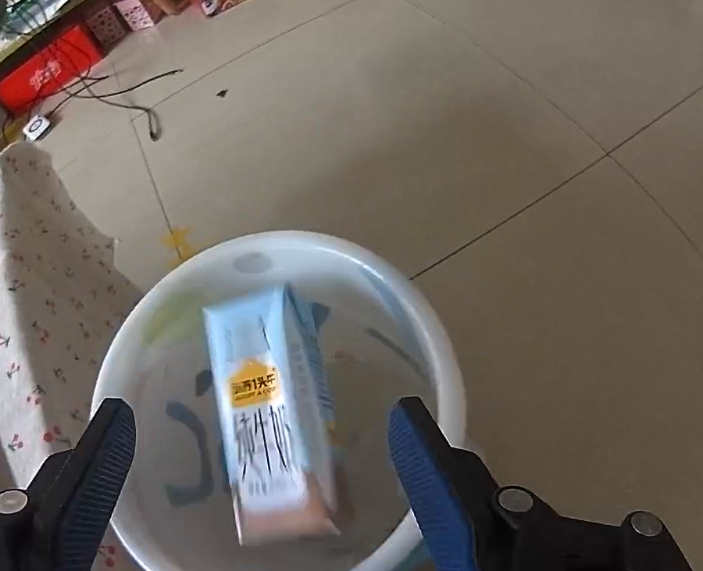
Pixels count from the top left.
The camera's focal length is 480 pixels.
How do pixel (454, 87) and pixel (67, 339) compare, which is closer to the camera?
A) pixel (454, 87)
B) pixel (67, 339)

B) pixel (67, 339)

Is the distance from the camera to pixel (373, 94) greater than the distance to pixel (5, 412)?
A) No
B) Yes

B) Yes

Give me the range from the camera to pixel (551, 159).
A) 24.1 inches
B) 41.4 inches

A) 24.1 inches

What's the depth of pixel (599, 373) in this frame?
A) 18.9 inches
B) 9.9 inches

A) 18.9 inches

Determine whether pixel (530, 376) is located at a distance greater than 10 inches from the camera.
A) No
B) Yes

B) Yes

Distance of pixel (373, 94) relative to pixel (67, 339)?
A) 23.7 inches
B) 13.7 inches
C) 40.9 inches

A) 23.7 inches

